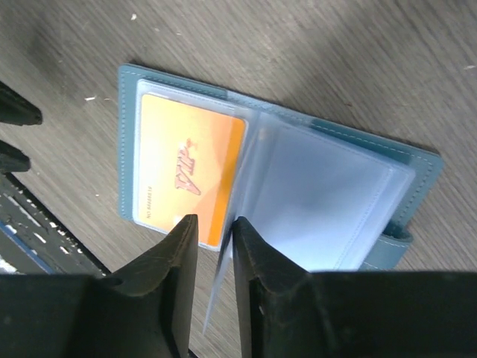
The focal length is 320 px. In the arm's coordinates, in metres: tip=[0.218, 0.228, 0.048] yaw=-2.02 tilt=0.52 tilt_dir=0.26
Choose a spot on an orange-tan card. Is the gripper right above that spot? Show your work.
Orange-tan card: at (191, 137)
Going straight down, the gripper lands at: (232, 192)
Offset right in the image ≈ -0.022 m
Offset up in the image ≈ 0.028 m
Image right, in the arm's axes = (cos(yaw), sin(yaw)) = (cos(-2.02), sin(-2.02)) = (-0.434, -0.901)
Image up, in the arm's axes = (-sin(yaw), cos(yaw)) = (0.901, -0.434)
Move = offset right * image right + offset up * image up = -0.022 * (-0.434, -0.901) + 0.028 * (0.901, -0.434) = (0.035, 0.008) m
Target = tip + move = (0.218, 0.228) + (0.035, 0.008) = (0.253, 0.236) m
Length of the move = sqrt(0.035^2 + 0.008^2) = 0.036 m
Lined up (within 0.02 m)? 0.036 >= 0.02, so no
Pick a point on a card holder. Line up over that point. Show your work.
Card holder: at (268, 118)
Going straight down, the gripper lands at: (232, 192)
Offset right in the image ≈ 0.016 m
Offset up in the image ≈ 0.041 m
Image right, in the arm's axes = (cos(yaw), sin(yaw)) = (cos(-2.02), sin(-2.02)) = (-0.434, -0.901)
Image up, in the arm's axes = (-sin(yaw), cos(yaw)) = (0.901, -0.434)
Move = offset right * image right + offset up * image up = 0.016 * (-0.434, -0.901) + 0.041 * (0.901, -0.434) = (0.030, -0.032) m
Target = tip + move = (0.218, 0.228) + (0.030, -0.032) = (0.248, 0.196) m
Length of the move = sqrt(0.030^2 + (-0.032)^2) = 0.044 m
Lined up to begin with (within 0.02 m)? 0.044 >= 0.02, so no
